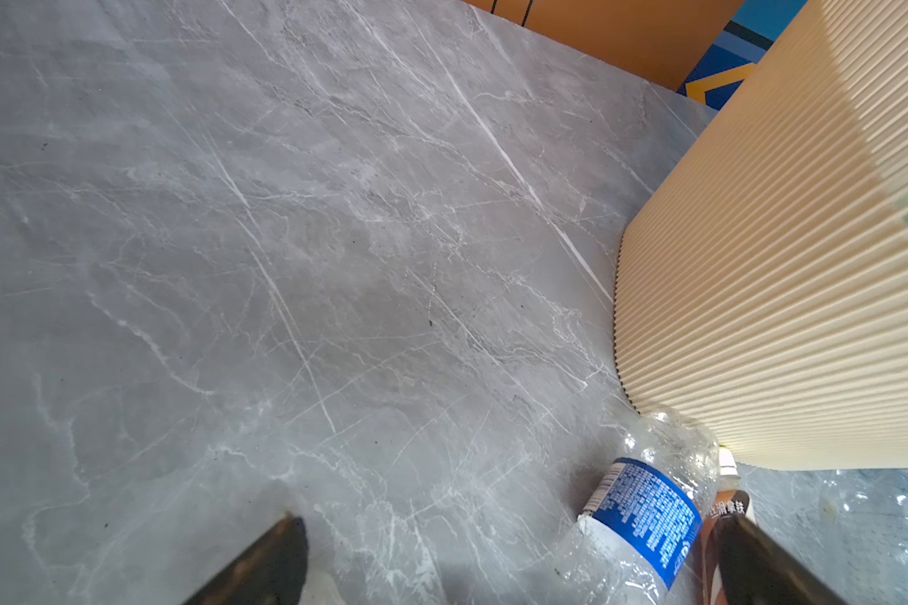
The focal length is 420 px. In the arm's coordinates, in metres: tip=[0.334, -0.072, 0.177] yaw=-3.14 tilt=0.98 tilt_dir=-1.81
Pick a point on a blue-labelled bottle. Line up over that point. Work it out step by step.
Blue-labelled bottle: pixel (643, 517)
Spot straight below the gripper: (409, 537)
Gap right in the picture ≈ 0.117 m
Gap up in the picture ≈ 0.008 m
Picture right, in the arm's axes = (cos(yaw), sin(yaw)) = (cos(-3.14), sin(-3.14)) = (-1.000, -0.002)
Picture up, in the arm's axes = (-sin(yaw), cos(yaw)) = (0.002, -1.000)
Move = gap right × picture right + gap up × picture up = 0.117 × (-1.000, -0.002) + 0.008 × (0.002, -1.000) = (-0.117, -0.008) m
Goal = tip + move = (0.334, -0.072) + (-0.117, -0.008) = (0.217, -0.080) m
Length of the move = √((-0.117)² + (-0.008)²) = 0.117 m
Lined up before the move (within 0.02 m)? 0.117 ≥ 0.02, so no
